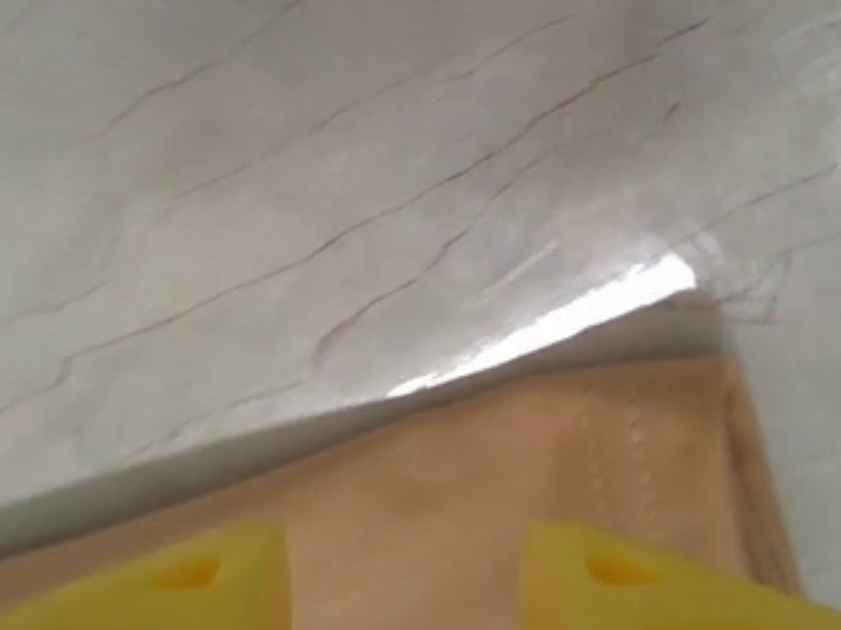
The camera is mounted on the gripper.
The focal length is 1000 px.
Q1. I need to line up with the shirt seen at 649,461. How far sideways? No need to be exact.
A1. 3 cm to the right

